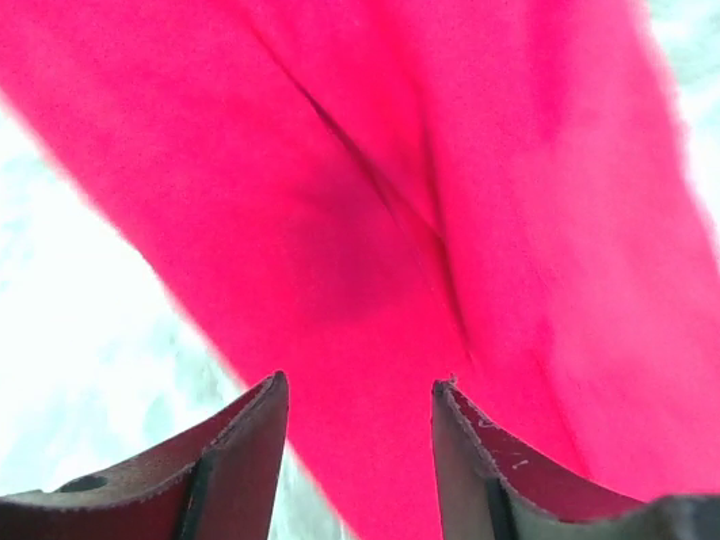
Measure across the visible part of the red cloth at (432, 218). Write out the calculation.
True span ≈ 23.1 cm
Endpoints: (197, 325), (674, 109)
Span in pixels = √((674 − 197)² + (325 − 109)²) = 524 px
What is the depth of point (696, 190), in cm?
25.4
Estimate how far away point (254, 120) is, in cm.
19.2
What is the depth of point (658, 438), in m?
0.262
